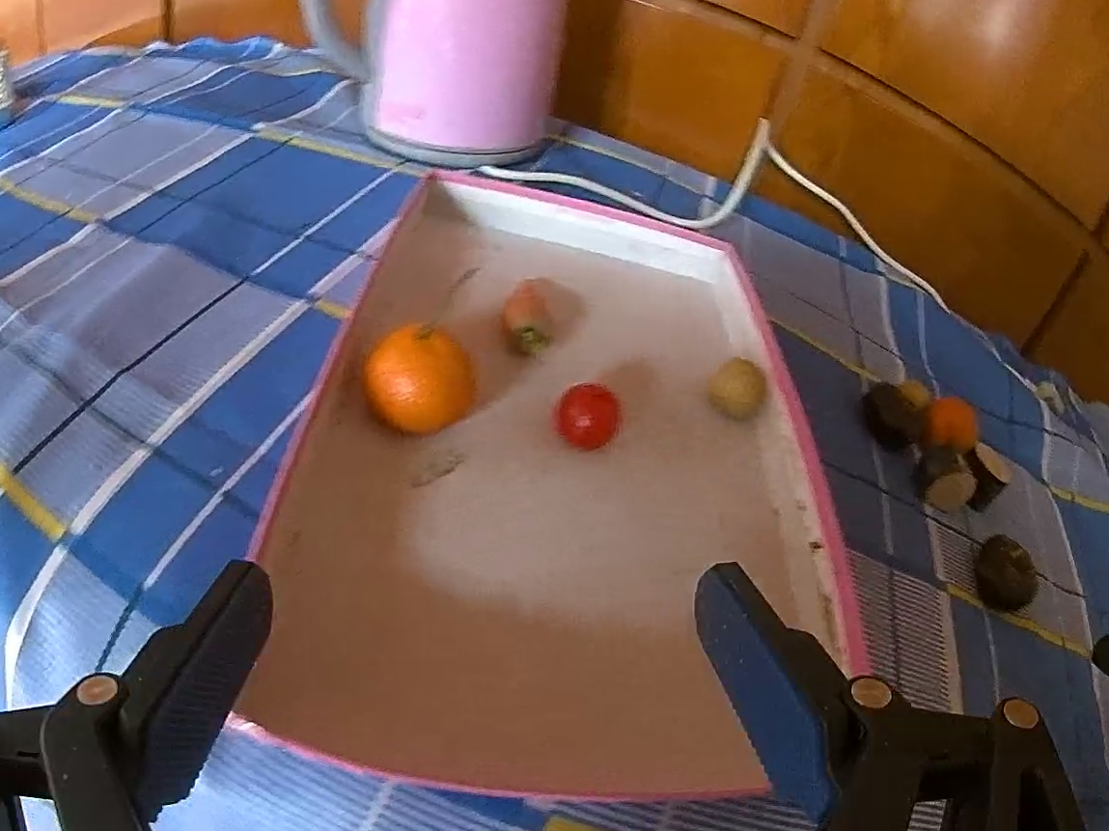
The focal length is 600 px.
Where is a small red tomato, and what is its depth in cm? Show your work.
Pixel: (585, 413)
Endpoints: (587, 383), (587, 450)
Span in the image = 450 - 383 = 67 px
Actual span: about 2.4 cm
Depth = focal length * actual span / span in the image = 600 * 2.4 / 67 = 21.5 cm
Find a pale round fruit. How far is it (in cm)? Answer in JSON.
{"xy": [735, 387], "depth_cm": 24.4}
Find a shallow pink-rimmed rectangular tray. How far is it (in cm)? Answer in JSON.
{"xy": [484, 593], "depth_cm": 17.5}
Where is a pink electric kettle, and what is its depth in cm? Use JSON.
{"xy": [457, 61], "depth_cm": 33.9}
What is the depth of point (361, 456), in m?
0.202
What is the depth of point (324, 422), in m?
0.192
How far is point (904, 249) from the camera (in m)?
0.451
